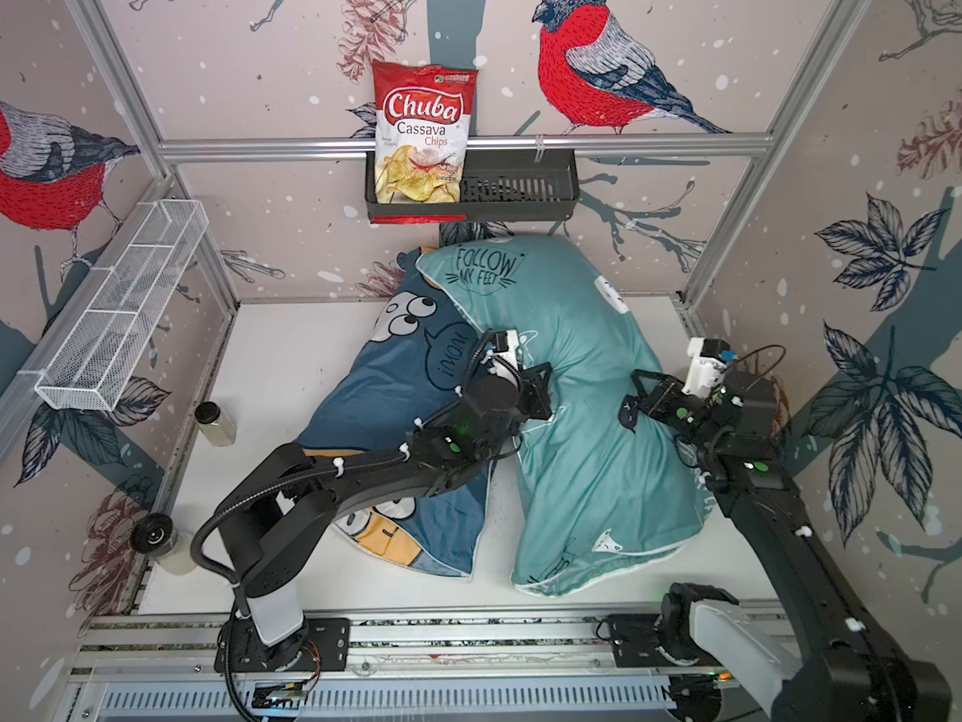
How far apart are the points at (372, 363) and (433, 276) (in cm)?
20.6
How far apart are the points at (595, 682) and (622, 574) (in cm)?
15.7
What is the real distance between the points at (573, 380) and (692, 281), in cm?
67.5
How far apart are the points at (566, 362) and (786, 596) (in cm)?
39.0
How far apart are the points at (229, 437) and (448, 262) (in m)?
0.562
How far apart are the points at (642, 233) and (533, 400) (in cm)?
65.6
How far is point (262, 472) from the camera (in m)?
0.492
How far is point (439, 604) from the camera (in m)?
0.799
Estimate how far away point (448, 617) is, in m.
0.781
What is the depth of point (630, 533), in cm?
71.6
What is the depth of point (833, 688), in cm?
38.5
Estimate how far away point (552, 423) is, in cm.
72.2
